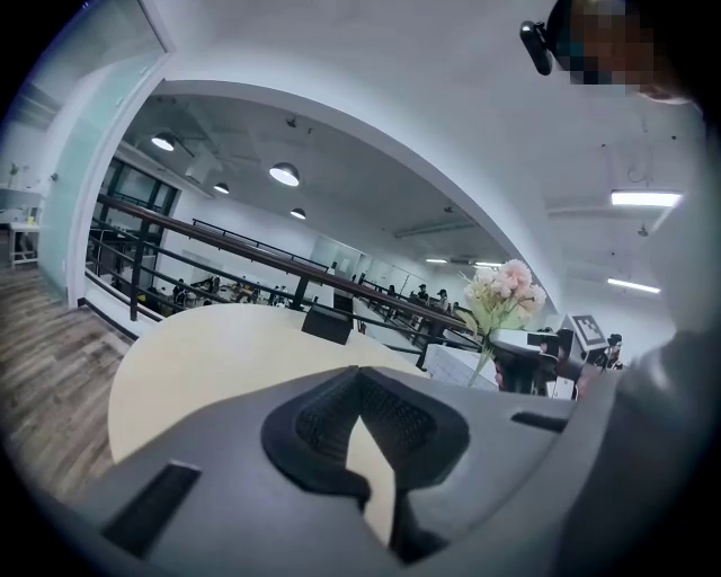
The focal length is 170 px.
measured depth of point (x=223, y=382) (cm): 28.1
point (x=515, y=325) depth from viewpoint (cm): 20.4
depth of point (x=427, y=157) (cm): 117.6
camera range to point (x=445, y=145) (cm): 122.7
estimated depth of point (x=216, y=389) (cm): 25.5
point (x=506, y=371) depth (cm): 18.7
